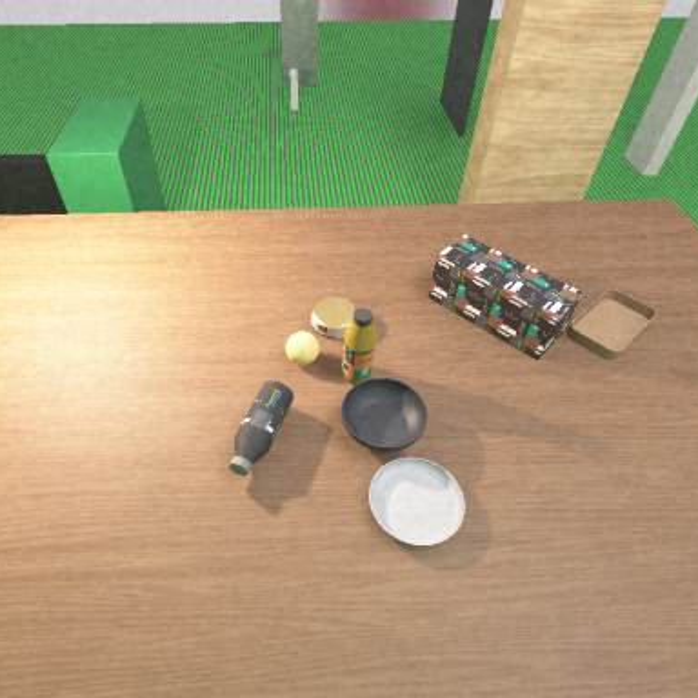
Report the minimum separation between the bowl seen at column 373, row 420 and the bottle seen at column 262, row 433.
8.0 cm
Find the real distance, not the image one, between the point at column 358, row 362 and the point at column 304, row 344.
10.0 cm
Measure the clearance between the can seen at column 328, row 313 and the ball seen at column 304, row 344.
3.6 cm
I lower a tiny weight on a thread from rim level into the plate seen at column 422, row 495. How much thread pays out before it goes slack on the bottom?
1.4 cm
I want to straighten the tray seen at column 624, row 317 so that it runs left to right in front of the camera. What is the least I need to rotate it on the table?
45 deg
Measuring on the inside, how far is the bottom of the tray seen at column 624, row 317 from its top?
2.4 cm
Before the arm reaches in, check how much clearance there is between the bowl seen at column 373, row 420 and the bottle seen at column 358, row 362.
2.3 cm
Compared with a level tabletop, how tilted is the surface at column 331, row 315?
1 deg
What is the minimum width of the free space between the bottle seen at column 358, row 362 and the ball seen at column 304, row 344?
4.6 cm
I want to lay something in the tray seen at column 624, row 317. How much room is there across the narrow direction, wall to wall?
9.3 cm
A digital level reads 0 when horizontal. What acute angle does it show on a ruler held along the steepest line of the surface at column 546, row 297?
0 deg
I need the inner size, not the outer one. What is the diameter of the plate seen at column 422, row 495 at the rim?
12.9 cm
